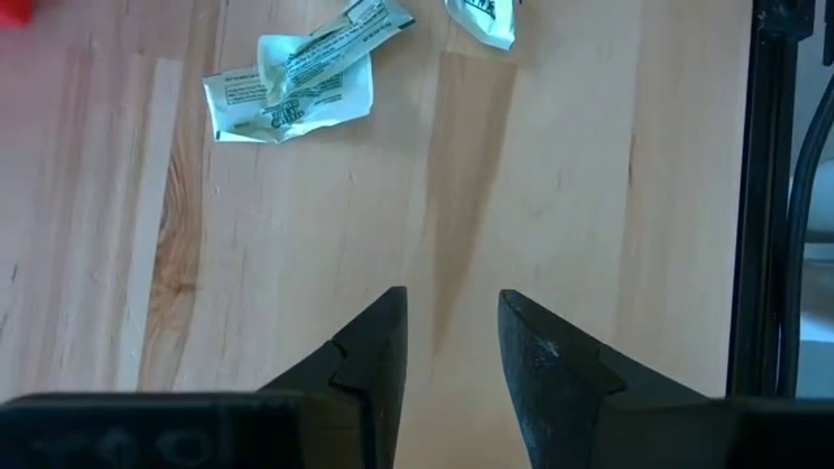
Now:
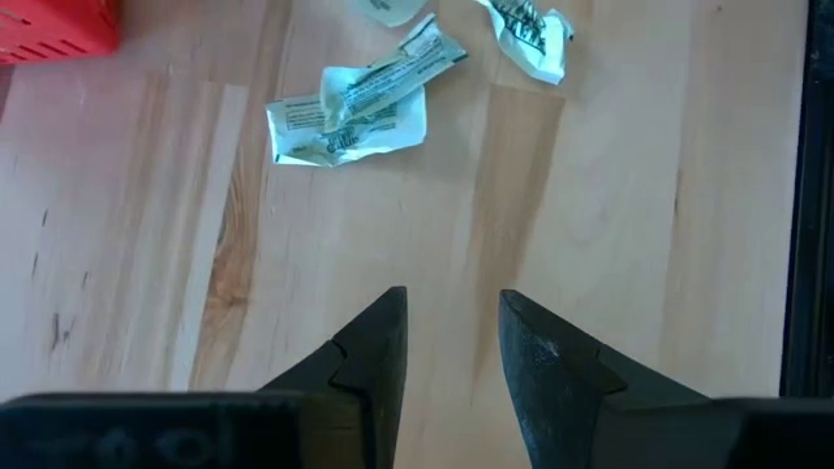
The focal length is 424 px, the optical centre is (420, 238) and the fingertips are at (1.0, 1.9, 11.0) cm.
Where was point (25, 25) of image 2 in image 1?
out of view
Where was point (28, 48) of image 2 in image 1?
out of view
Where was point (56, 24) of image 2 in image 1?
out of view
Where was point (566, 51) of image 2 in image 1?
[515, 14]
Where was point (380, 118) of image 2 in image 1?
[326, 89]
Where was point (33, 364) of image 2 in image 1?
out of view
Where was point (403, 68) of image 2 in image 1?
[346, 35]
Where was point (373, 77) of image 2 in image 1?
[315, 46]
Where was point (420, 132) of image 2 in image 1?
[366, 102]
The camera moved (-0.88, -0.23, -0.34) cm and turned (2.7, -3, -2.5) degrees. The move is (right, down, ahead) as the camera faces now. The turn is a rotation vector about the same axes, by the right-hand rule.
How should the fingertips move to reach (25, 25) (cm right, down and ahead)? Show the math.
Same point in image 1: out of view, so can't triangulate
Depth by eye ≈ 13.8 cm
Right of the camera ≈ -13.0 cm
Down from the camera ≈ -7.0 cm
From the fingertips = (right, down, depth) - fingertips = (-13.0, -7.0, 13.8) - (1.0, 1.9, 11.0) = (-14.0, -8.9, 2.8) cm
Would closing now pinch that exact spot? no
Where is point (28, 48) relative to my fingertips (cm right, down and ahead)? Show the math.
Same point in image 1: out of view, so can't triangulate
Depth by eye ≈ 15.0 cm
Right of the camera ≈ -14.1 cm
Down from the camera ≈ -6.8 cm
From the fingertips = (right, down, depth) - fingertips = (-14.1, -6.8, 15.0) - (1.0, 1.9, 11.0) = (-15.1, -8.7, 4.0) cm
Would closing now pinch that exact spot? no
